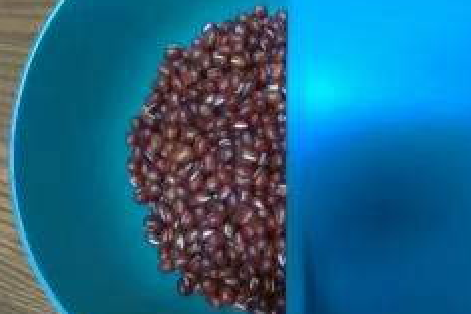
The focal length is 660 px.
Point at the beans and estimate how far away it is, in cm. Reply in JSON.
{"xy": [208, 170], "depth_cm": 25.2}
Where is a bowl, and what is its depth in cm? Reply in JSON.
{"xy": [79, 180], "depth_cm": 24.6}
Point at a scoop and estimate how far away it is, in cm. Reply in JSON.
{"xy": [429, 121], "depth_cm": 9.0}
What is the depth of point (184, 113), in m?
0.258
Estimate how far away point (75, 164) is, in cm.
24.5
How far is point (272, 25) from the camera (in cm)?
26.5
